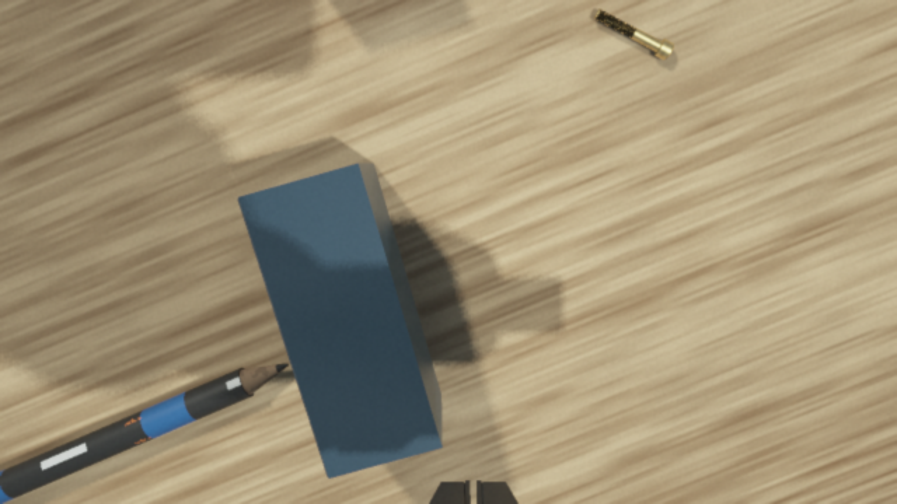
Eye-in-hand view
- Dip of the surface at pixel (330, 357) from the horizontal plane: 0°
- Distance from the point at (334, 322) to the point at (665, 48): 4.2 inches
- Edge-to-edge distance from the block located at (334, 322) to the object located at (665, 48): 2.6 inches
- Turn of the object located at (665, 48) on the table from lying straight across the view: 27°
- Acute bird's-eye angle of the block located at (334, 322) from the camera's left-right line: 74°
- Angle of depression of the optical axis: 82°
